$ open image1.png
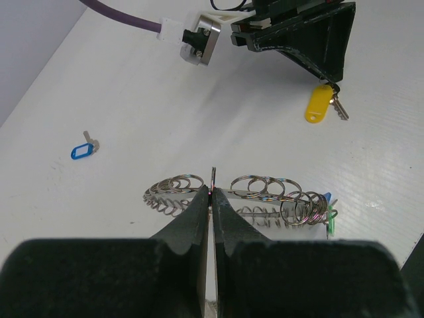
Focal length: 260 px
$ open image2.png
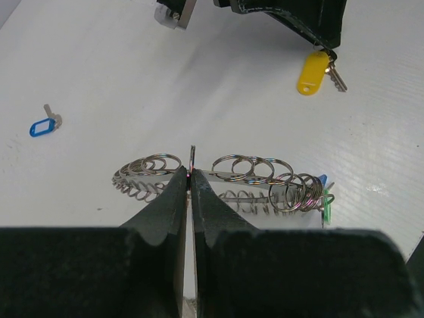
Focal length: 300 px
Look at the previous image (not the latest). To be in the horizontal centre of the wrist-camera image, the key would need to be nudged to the left.
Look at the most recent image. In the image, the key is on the right.
